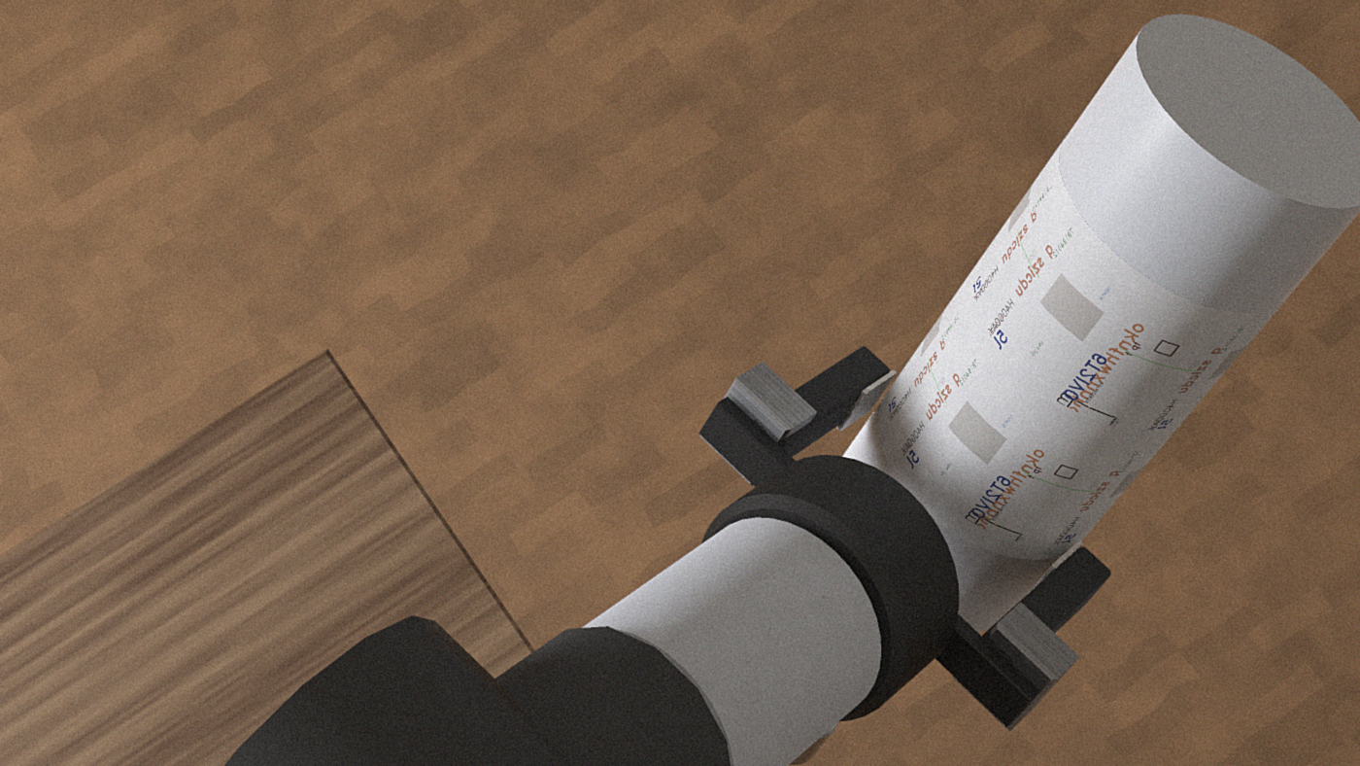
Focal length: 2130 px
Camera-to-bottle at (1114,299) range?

0.6 m.

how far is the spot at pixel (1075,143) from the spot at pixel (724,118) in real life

1.5 m.

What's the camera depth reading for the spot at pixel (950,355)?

0.6 m.

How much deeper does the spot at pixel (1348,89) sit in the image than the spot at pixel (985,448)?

1.4 m.

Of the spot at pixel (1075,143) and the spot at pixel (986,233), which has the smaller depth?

The spot at pixel (1075,143).

